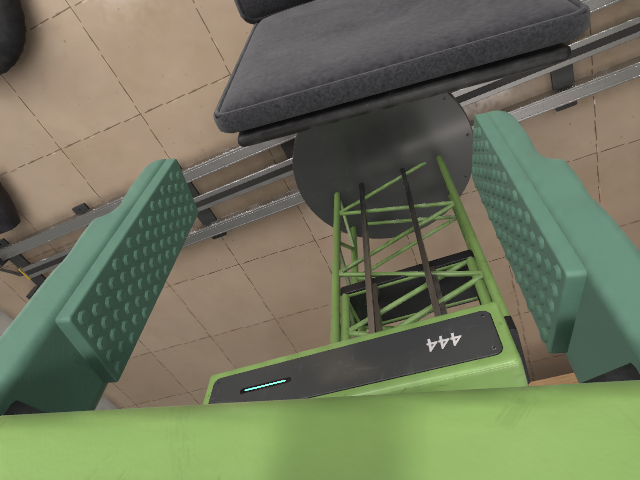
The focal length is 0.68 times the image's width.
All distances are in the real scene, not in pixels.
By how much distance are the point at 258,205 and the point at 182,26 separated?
1.980 ft

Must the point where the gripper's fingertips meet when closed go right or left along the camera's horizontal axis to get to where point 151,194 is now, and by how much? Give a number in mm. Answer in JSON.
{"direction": "left", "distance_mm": 49}

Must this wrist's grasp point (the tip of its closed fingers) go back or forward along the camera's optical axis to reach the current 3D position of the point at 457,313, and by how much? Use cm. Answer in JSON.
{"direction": "forward", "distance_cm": 32.2}

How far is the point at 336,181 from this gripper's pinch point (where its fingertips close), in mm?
1097

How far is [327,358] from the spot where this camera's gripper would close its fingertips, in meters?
0.381

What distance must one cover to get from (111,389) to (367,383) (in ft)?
7.398

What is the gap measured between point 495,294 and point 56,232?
1580mm

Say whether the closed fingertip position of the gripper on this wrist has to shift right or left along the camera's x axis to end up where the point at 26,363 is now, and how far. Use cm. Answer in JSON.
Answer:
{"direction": "left", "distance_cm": 5.5}

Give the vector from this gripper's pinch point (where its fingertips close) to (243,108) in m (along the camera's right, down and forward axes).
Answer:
(-0.091, -0.130, 0.372)

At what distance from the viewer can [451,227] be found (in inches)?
63.63

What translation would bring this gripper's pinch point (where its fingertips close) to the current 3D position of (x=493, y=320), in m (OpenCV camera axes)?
(0.173, 0.105, 0.297)

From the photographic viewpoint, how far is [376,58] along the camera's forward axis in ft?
1.626

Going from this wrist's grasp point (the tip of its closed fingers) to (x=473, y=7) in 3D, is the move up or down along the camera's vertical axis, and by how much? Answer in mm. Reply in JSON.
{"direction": "up", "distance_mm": 256}

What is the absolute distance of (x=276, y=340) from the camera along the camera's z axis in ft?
6.613

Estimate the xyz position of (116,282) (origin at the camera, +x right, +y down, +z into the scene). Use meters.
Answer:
(-0.048, 0.010, 0.104)

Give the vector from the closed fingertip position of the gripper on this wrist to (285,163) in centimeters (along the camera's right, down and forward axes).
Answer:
(-11.6, -23.0, 131.8)

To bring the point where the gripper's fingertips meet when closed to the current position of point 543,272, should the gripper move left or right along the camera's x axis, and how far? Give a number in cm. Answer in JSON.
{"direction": "right", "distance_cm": 4.2}

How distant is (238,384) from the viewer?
51.7 centimetres

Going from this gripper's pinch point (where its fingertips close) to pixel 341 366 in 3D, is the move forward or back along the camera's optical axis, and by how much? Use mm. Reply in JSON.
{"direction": "forward", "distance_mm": 330}

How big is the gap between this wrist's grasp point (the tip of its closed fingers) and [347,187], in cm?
110.7
